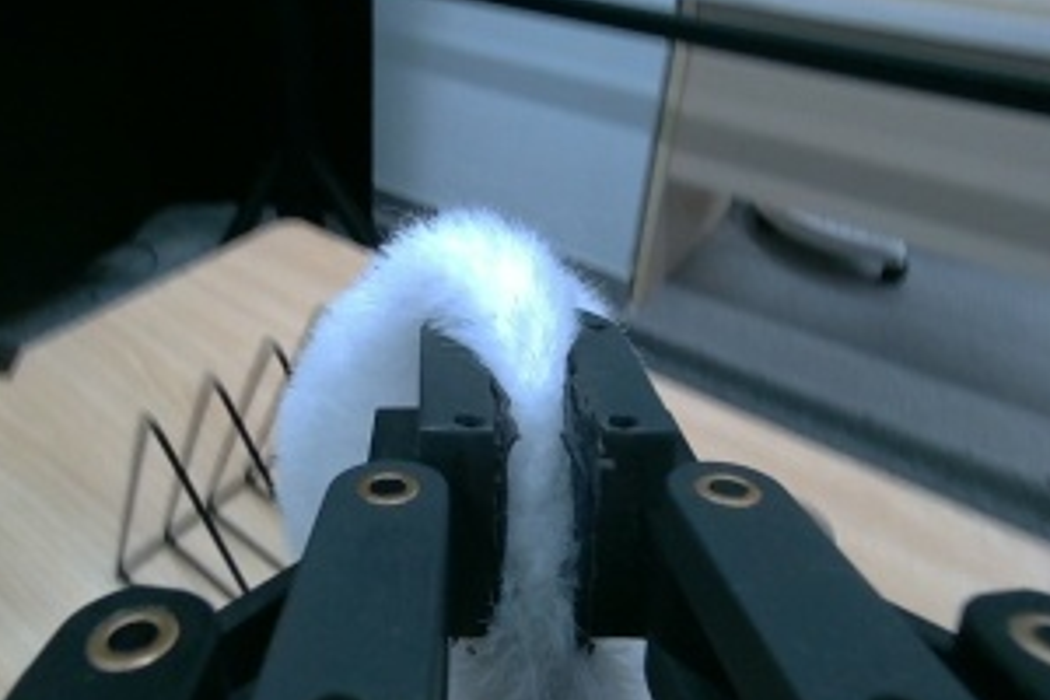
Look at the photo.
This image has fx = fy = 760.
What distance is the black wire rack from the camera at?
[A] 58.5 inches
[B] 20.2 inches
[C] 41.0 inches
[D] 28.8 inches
B
